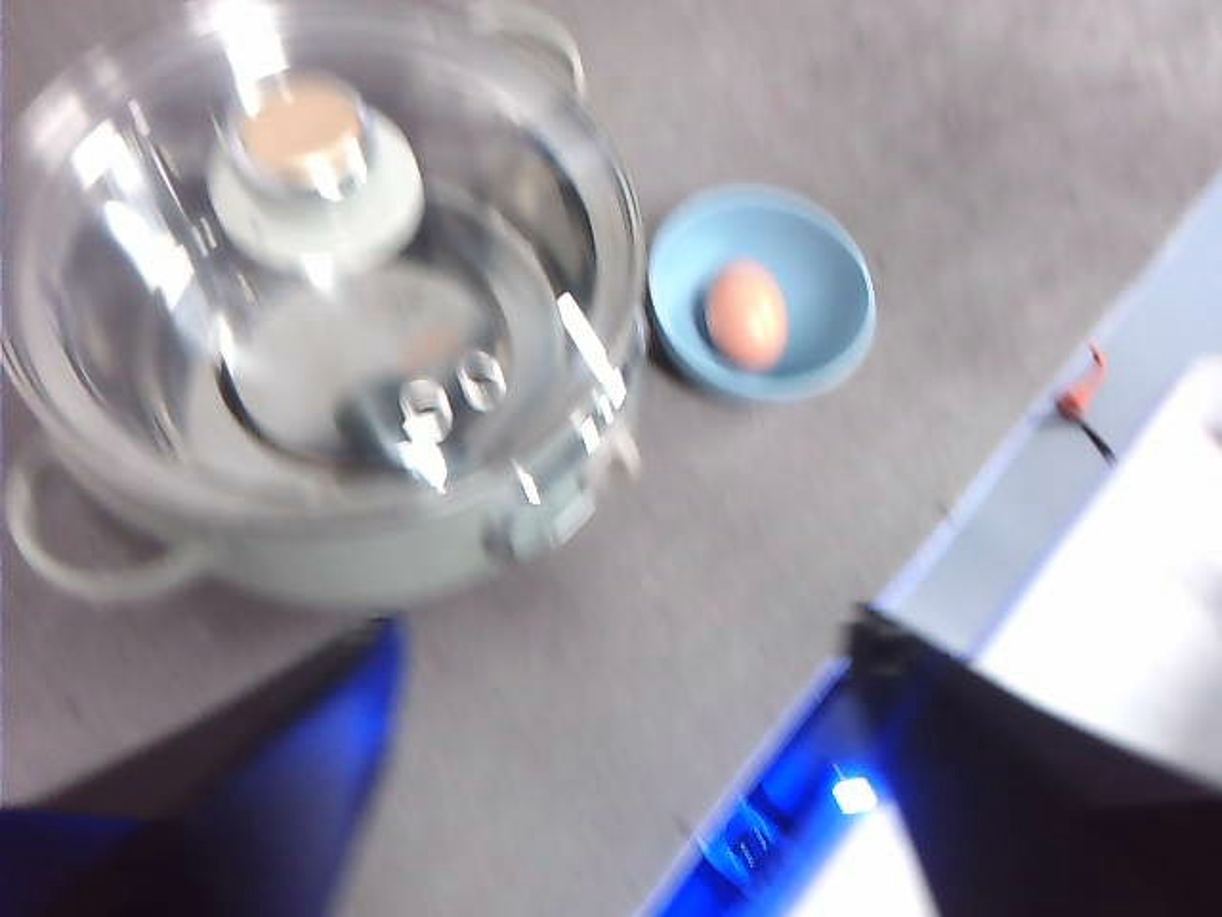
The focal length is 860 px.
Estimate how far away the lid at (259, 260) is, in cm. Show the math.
Physical size ~ 23.5 cm
Edge pixels: (14, 260), (640, 260)
Apparent size = 640 - 14 = 626 px
Distance = focal length * physical size / apparent size = 860 * 23.5 / 626 = 32.3 cm
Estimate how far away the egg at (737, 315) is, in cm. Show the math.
Physical size ~ 4.3 cm
Edge pixels: (705, 315), (785, 315)
Apparent size = 785 - 705 = 80 px
Distance = focal length * physical size / apparent size = 860 * 4.3 / 80 = 46.2 cm
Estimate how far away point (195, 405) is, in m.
0.38
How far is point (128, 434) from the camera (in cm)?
31.3
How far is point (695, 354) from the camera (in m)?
0.44
